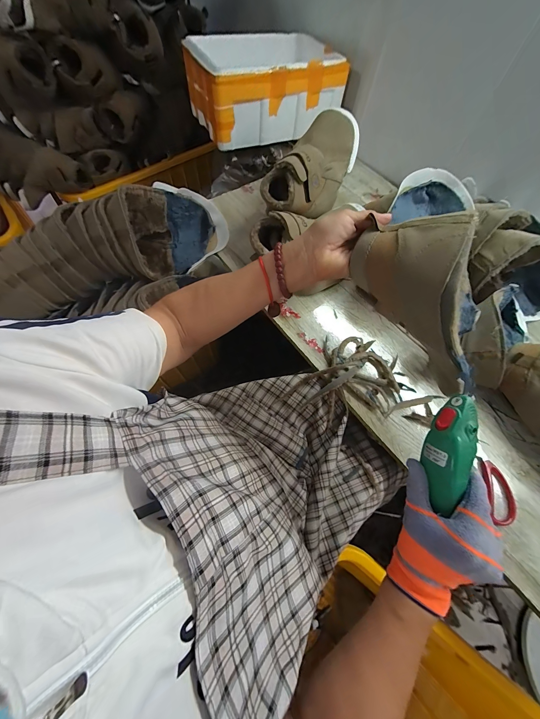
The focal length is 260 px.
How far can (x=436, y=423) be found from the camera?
0.274m

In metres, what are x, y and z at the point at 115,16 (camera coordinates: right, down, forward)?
(-0.423, -0.944, 0.708)

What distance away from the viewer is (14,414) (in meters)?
0.145

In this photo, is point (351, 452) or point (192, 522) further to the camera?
point (351, 452)

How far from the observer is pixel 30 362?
6.49 inches

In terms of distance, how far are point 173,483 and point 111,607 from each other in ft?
0.231

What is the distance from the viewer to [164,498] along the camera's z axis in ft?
0.602

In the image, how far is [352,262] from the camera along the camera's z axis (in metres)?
0.300

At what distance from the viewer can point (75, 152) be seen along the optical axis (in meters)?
0.946

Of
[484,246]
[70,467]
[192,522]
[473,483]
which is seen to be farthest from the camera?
[484,246]

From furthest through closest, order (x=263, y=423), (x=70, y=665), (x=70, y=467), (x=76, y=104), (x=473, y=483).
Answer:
(x=76, y=104) > (x=263, y=423) > (x=473, y=483) > (x=70, y=467) > (x=70, y=665)

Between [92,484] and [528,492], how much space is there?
65.1 centimetres

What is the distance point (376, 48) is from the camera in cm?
68.5

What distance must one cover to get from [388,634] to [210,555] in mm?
224

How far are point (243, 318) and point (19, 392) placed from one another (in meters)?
0.238

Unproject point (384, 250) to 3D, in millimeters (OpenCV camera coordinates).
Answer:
(121, -115, 273)

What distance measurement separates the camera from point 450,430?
0.261 metres

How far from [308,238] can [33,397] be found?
28.4 cm

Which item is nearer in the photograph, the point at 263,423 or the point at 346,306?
the point at 263,423

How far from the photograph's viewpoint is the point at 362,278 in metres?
0.304

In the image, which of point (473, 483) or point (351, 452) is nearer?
point (473, 483)

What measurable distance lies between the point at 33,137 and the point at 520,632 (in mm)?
2211

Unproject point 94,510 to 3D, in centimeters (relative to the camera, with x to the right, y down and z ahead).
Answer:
(-10.6, 9.2, 15.7)
